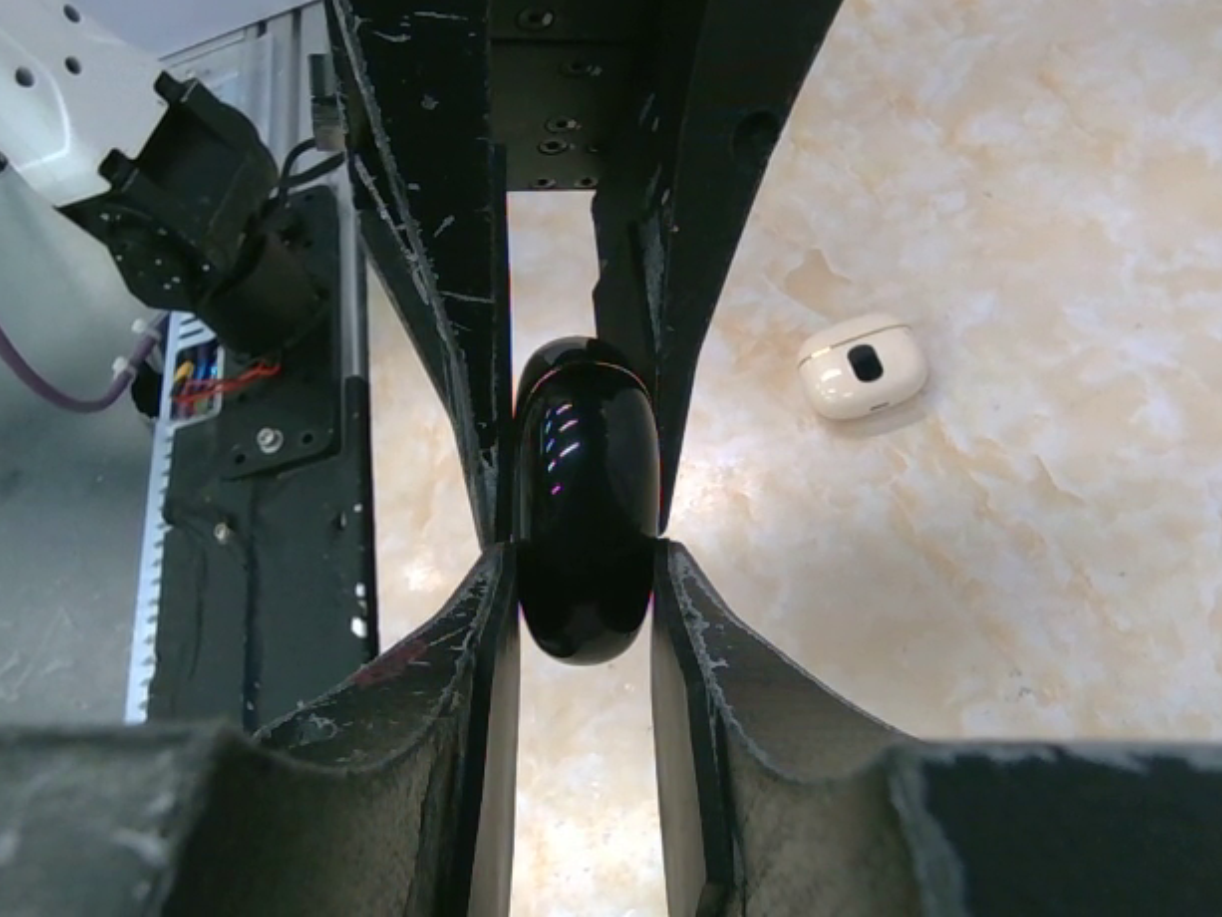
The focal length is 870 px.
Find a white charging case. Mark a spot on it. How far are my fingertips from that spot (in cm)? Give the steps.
Where the fingertips would meet: at (593, 563), depth ≈ 14.9 cm
White charging case: at (860, 357), depth ≈ 37.9 cm
Ahead = object depth − fingertip depth = 37.9 − 14.9 = 23.0 cm
Right of the fingertips ≈ 11.1 cm
Down from the fingertips ≈ -5.9 cm
Distance = √(ahead² + right² + down²) = √(23.0² + 11.1² + (-5.9)²) = 26.2 cm
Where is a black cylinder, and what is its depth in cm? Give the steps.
Location: (589, 483)
Opposite edges: (587, 339), (587, 662)
Size in pixels = 662 − 339 = 323 px
Actual size ≈ 5.3 cm
Depth = focal length × actual size ÷ size in pixels = 870 × 5.3 ÷ 323 = 14.3 cm
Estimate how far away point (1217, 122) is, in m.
0.413
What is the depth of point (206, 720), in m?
0.399
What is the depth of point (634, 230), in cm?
15.7
